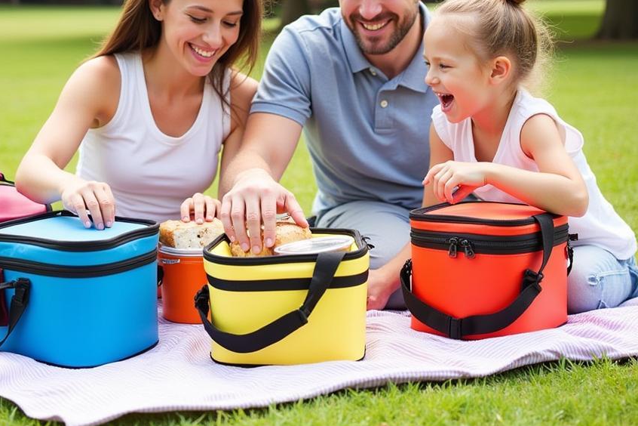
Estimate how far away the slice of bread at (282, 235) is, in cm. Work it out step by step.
Opposite edges: (232, 256), (301, 226)
Physical span ≈ 27.7 cm
Span in the image = sqrt((301 - 232)^2 + (256 - 226)^2) = 75 px
Focal length ≈ 870 px
Distance from the camera = focal length * physical span / span in the image = 870 * 27.7 / 75 = 321.3 cm
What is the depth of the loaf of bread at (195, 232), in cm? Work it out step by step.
Opposite edges: (158, 233), (223, 232)
Physical span ≈ 26.5 cm
Span in the image = sqrt((223 - 158)^2 + (233 - 232)^2) = 65 px
Distance from the camera = focal length * physical span / span in the image = 870 * 26.5 / 65 = 354.7 cm
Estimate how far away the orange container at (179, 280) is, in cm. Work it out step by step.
Opposite edges: (182, 249), (182, 324)
Physical span ≈ 30.9 cm
Span in the image = 324 - 249 = 75 px
Distance from the camera = focal length * physical span / span in the image = 870 * 30.9 / 75 = 358.4 cm
